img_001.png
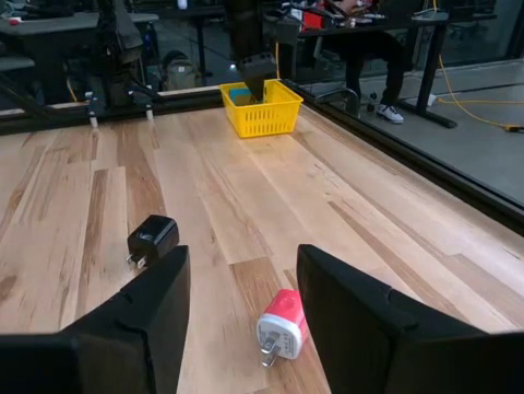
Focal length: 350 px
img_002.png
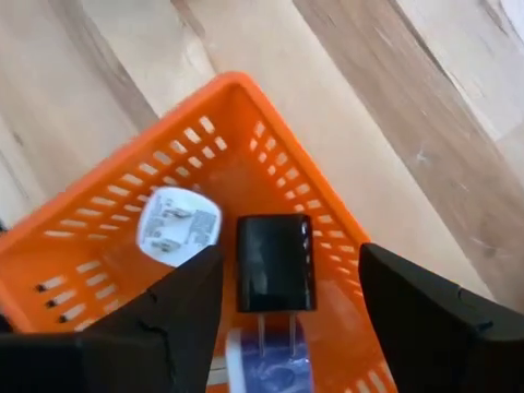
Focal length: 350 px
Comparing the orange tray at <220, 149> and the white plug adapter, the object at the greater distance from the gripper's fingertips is the orange tray.
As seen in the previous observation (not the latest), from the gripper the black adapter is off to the left.
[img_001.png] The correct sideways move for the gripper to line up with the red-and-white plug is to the right.
